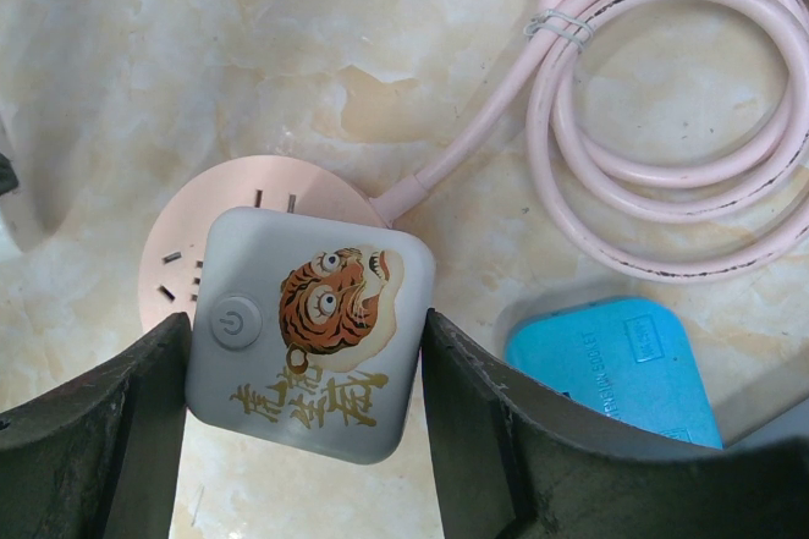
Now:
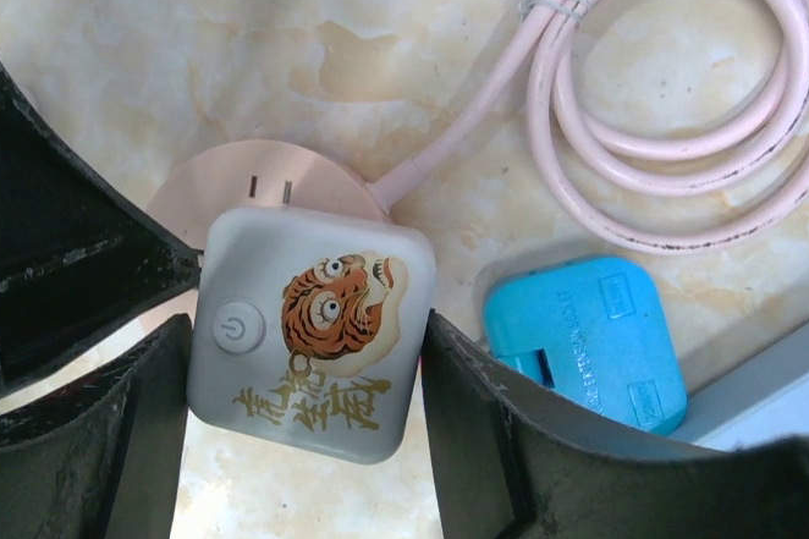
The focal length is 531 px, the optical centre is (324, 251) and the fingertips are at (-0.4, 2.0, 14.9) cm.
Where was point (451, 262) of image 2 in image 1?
[471, 302]
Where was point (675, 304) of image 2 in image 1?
[706, 349]
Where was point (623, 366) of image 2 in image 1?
[653, 412]
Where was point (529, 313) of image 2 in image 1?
[552, 355]
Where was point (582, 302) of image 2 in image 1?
[607, 344]
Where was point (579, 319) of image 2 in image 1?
[605, 362]
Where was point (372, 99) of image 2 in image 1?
[392, 140]
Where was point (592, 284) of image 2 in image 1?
[617, 325]
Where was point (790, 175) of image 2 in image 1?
[792, 210]
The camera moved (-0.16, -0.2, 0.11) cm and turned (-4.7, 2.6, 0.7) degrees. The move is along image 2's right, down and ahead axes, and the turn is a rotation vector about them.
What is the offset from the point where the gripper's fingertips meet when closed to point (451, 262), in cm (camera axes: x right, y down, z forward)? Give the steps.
Match in image 1: (471, 302)
Lens distortion: small
With the camera's turn undone = (471, 302) rotated by (4.7, -2.6, -0.7) degrees = (445, 256)
Disparity in x = 445 - 451 = -6 px, too small to triangulate
Depth by eye ≈ 20.2 cm
Right of the camera = (x - centre x) · depth / focal length = (451 - 324) · 20.2 / 531 = 4.8 cm
Down from the camera = (y - centre y) · depth / focal length = (262 - 251) · 20.2 / 531 = 0.4 cm
Offset = (right, down, depth) - fingertips = (4.8, 0.4, 20.2) - (-0.4, 2.0, 14.9) = (5.2, -1.6, 5.3) cm
Between the fingers? no
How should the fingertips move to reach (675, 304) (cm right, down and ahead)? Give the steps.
Match in image 1: (706, 349)
Lens distortion: small
With the camera's turn undone = (706, 349) rotated by (4.7, -2.6, -0.7) degrees = (667, 298)
Disparity in x = 667 - 675 = -8 px, too small to triangulate
Depth by eye ≈ 18.6 cm
Right of the camera ≈ 12.5 cm
Down from the camera ≈ 1.9 cm
Offset = (right, down, depth) - fingertips = (12.5, 1.9, 18.6) - (-0.4, 2.0, 14.9) = (12.9, -0.1, 3.7) cm
Between the fingers? no
